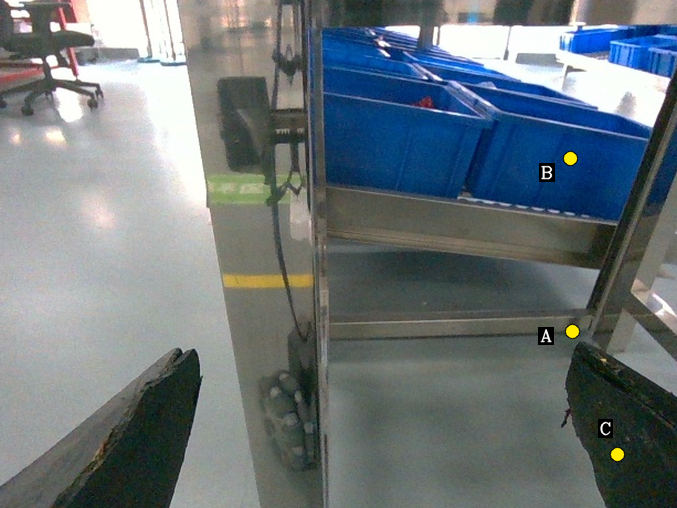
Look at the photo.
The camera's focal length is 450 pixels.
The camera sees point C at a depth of 82 mm.
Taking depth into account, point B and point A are 392 mm apart.
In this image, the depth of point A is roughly 987 mm.
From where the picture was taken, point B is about 859 mm away.
